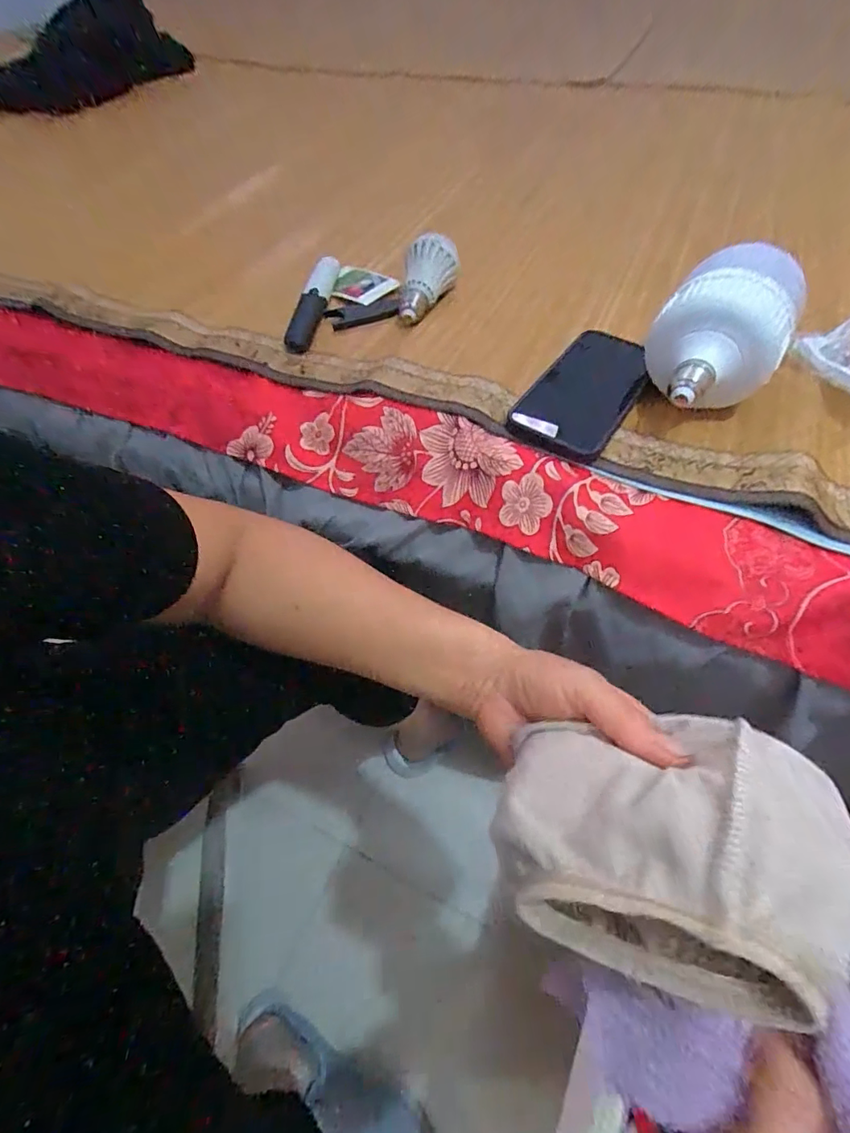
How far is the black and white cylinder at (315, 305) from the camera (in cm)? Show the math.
Edges: (331, 256), (292, 353)
True span ≈ 10.9 cm
Span in the image = √((331 - 292)² + (353 - 256)²) = 105 px
Focal length ≈ 500 px
Distance = focal length × true span / span in the image = 500 × 10.9 / 105 = 51.9 cm
